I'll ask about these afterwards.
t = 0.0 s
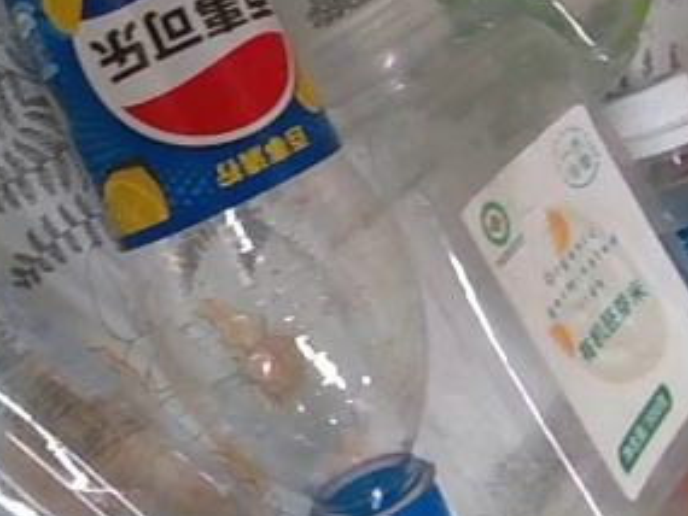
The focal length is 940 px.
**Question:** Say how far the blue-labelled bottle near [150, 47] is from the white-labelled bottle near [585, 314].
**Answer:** About 13.7 cm

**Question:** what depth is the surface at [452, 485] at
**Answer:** About 28.6 cm

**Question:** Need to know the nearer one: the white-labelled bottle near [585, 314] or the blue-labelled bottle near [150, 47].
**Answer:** The blue-labelled bottle

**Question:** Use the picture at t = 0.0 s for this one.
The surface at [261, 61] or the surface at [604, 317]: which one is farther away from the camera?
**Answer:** The surface at [604, 317]

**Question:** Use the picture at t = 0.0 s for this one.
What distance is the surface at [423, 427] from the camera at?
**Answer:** About 28.0 cm

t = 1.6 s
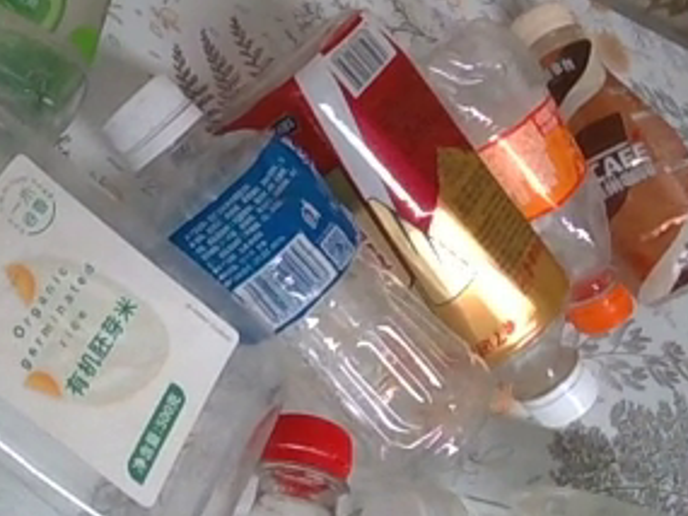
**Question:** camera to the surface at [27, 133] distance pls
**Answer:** About 26.0 cm

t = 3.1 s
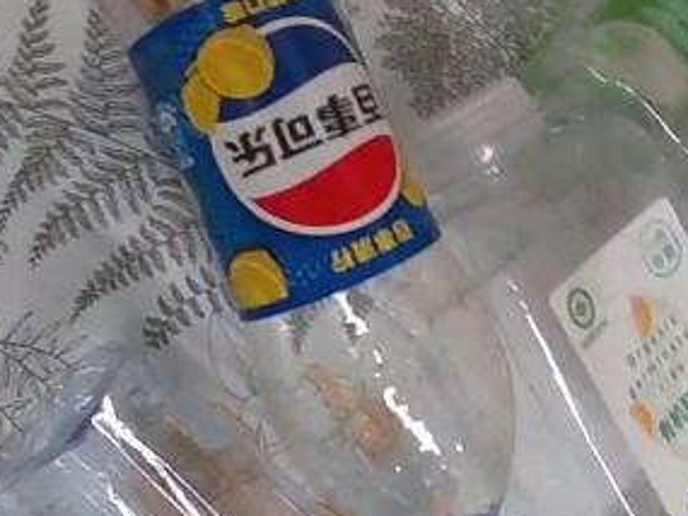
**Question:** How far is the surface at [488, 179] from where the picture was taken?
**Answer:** About 27.6 cm

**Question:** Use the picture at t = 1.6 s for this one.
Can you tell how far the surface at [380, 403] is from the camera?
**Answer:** About 31.7 cm

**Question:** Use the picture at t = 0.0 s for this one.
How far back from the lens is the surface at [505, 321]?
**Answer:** About 24.1 cm

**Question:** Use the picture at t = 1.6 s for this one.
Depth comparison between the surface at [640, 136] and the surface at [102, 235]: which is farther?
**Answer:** The surface at [640, 136]

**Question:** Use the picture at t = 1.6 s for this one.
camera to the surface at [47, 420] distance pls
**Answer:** About 24.1 cm

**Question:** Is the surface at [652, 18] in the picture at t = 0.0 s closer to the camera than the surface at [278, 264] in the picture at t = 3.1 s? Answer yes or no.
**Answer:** No

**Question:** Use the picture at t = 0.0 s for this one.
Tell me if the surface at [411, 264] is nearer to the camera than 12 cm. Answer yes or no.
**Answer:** No

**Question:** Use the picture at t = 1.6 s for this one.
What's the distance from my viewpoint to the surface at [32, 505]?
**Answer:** About 24.7 cm

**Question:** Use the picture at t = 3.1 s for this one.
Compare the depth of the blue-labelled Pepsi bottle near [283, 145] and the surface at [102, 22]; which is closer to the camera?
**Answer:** The blue-labelled Pepsi bottle near [283, 145]

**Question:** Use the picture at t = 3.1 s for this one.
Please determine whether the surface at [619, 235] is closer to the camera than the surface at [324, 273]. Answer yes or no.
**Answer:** No

